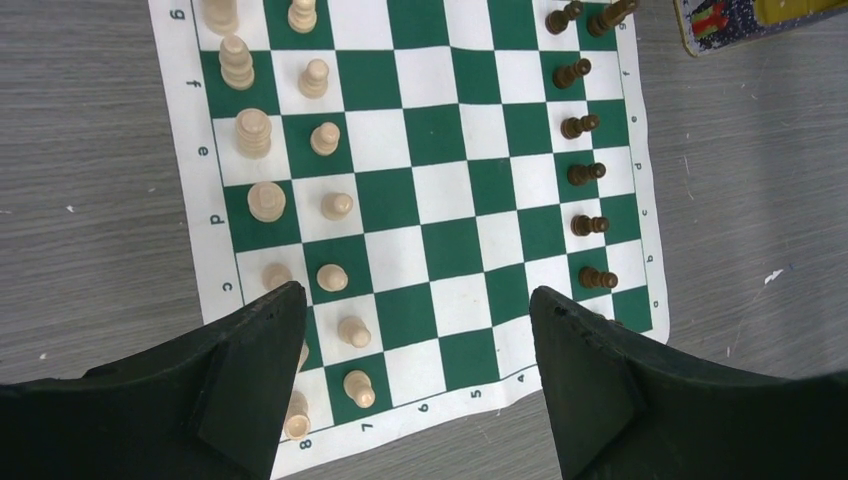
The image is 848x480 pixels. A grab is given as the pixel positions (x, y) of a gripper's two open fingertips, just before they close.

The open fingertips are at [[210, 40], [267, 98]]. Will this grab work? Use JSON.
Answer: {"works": true}

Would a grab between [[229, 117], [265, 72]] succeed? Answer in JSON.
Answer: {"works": false, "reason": "blocked"}

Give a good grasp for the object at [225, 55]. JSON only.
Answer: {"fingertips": [[198, 73], [273, 73]]}

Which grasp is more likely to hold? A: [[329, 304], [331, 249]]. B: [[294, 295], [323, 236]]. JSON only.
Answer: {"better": "A", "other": "slips"}

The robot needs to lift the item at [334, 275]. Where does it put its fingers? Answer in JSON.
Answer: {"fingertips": [[315, 305], [345, 248]]}

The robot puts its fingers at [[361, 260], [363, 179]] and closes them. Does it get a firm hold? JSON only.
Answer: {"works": false, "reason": "misses"}

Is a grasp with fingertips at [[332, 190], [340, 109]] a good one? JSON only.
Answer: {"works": false, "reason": "misses"}

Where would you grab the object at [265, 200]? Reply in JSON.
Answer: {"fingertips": [[226, 201], [303, 203]]}

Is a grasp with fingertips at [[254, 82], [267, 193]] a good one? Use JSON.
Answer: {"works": false, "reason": "blocked"}

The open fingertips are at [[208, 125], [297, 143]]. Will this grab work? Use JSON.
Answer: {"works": true}

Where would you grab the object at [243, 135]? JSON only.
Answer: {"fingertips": [[215, 137], [290, 139]]}

